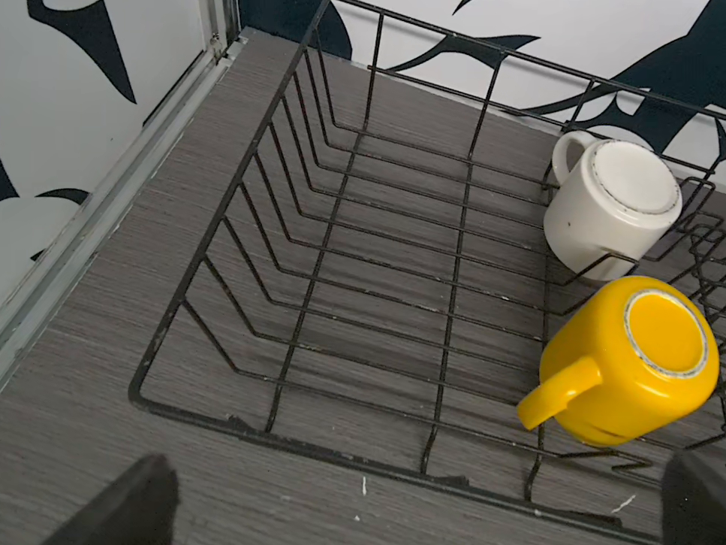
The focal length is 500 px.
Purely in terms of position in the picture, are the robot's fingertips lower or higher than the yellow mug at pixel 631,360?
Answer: Lower.
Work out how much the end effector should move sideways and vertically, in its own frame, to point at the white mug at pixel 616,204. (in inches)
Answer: Right: 6.0 in, then down: 3.1 in.
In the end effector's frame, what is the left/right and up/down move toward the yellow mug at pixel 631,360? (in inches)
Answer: Right: 4.9 in, then down: 4.4 in.
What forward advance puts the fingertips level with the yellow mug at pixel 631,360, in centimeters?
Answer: 14.8 cm.
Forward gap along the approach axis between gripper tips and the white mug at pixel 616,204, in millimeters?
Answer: 264 mm.
